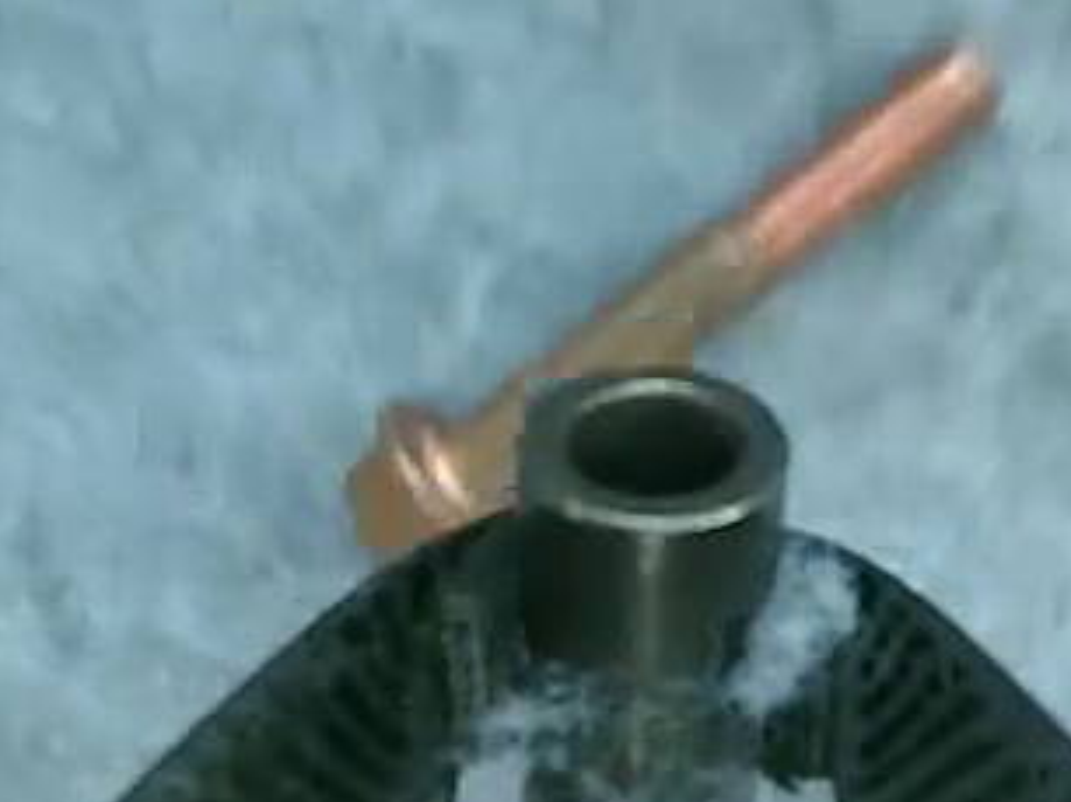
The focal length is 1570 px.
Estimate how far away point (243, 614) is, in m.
0.172
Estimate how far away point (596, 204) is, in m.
0.159
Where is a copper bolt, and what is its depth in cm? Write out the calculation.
Pixel: (747, 225)
Opposite edges: (354, 515), (996, 96)
Size in the image = √((996 − 354)² + (515 − 96)²) = 767 px
True size ≈ 7.5 cm
Distance = focal length × true size / size in the image = 1570 × 7.5 / 767 = 15.4 cm
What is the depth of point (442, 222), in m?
0.161
